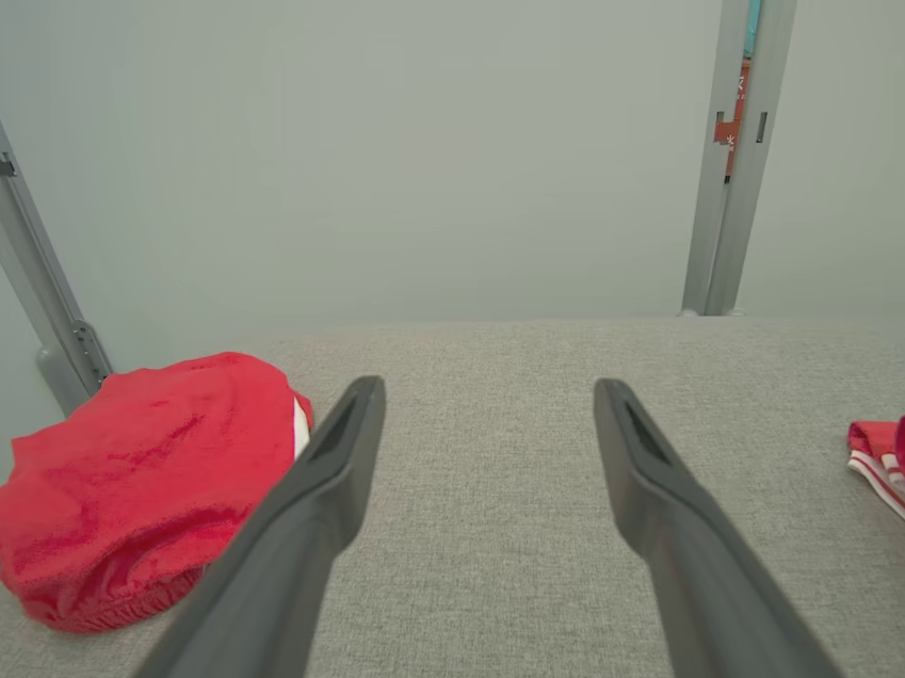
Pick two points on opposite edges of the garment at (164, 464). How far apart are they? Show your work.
Real size ~ 16.8 cm
Endpoints: (10, 589), (279, 372)
Apparent size = sqrt((279 - 10)**2 + (589 - 372)**2) = 346 px
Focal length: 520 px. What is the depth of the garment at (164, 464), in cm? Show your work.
Depth = focal length * real size / apparent size = 520 * 16.8 / 346 = 25.2 cm
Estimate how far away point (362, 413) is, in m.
0.10
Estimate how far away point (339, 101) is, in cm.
65.7
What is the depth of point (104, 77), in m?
0.66
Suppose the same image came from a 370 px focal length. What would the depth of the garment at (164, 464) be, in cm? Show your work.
Depth = focal length * real size / apparent size = 370 * 16.8 / 346 = 18.0 cm
